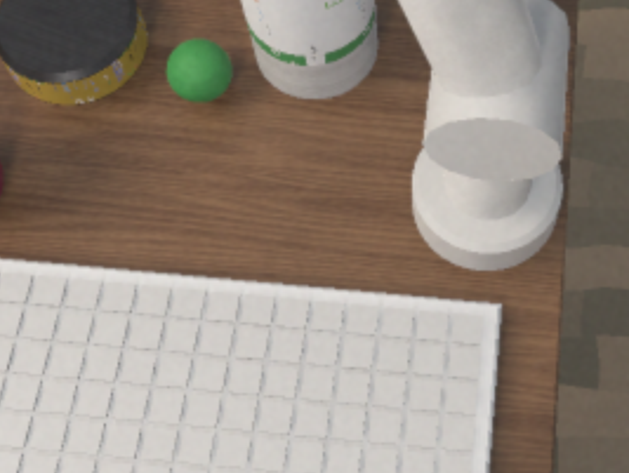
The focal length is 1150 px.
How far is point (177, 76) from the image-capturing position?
0.681 metres

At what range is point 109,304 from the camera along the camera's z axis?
25.46 inches

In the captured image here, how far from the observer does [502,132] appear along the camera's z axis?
0.507 metres

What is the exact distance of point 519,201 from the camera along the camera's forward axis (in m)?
0.616

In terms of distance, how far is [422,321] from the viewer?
0.626m

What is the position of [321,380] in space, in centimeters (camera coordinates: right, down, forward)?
(0.5, 7.5, 61.9)

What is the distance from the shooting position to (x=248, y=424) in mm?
614

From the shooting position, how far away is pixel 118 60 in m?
0.693

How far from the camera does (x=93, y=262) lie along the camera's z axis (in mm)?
676

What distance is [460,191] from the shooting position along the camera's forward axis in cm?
60.6
